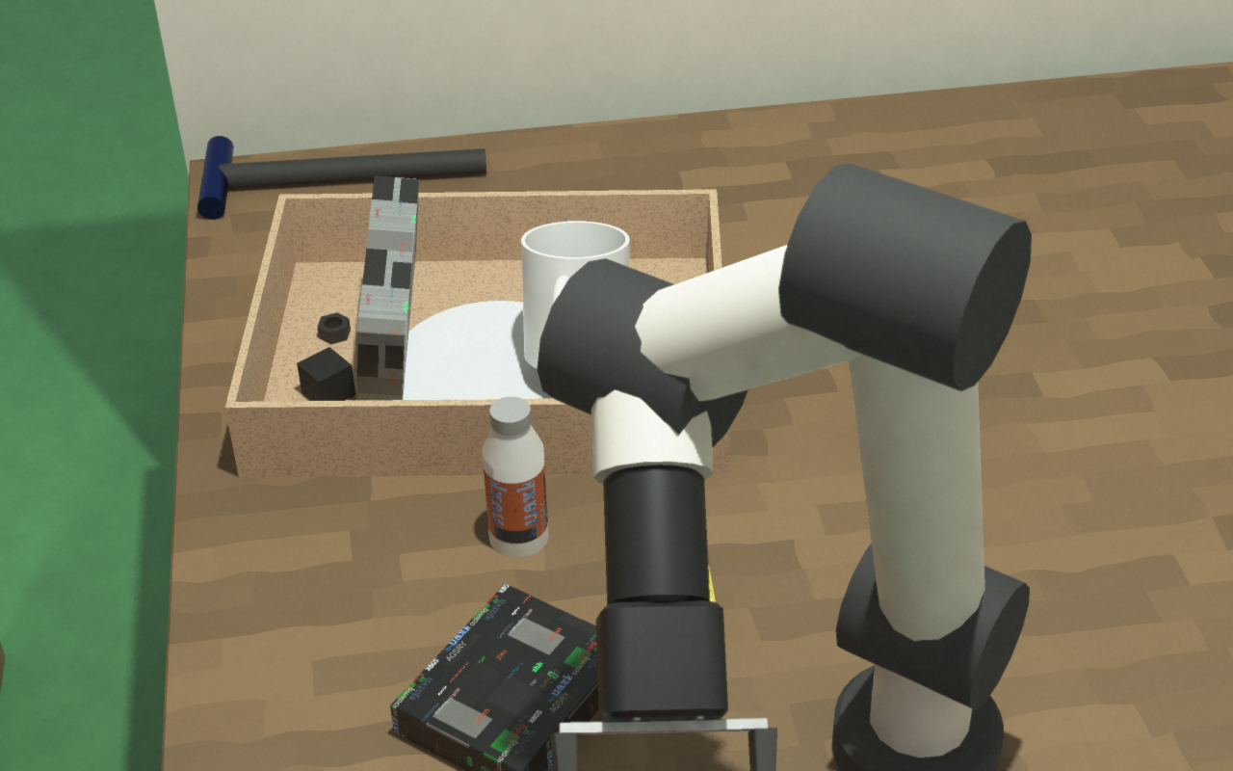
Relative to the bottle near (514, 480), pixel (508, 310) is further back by 27cm.
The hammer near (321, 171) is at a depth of 183cm.
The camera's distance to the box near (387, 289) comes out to 151cm.
